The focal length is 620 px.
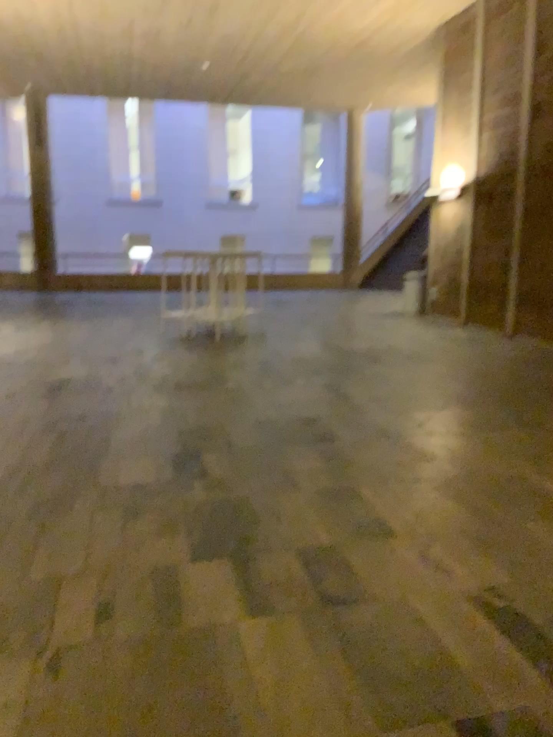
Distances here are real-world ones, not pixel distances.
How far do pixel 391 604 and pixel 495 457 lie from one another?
1938mm

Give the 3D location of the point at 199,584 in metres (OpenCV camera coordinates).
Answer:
(-0.31, 0.90, 2.49)

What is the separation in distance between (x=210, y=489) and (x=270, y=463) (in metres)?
0.54

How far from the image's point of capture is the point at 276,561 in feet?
8.79

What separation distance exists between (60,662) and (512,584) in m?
1.73

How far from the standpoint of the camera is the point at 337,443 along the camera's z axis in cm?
427

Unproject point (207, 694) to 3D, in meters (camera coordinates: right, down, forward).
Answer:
(-0.20, 1.01, 1.87)

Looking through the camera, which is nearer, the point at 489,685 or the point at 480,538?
the point at 489,685

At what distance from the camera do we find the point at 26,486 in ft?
11.5

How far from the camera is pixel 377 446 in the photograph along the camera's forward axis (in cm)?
421

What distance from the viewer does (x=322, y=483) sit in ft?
11.7

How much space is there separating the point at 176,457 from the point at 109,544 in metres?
1.17

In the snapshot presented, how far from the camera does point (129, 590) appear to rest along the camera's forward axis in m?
2.45

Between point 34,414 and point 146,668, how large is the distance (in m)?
3.24

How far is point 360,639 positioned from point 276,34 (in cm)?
365

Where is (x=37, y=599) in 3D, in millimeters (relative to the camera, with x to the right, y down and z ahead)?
(-921, 923, 2396)

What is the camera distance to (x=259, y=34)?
404 cm

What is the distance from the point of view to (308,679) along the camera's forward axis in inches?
76.2

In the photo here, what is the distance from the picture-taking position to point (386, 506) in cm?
326
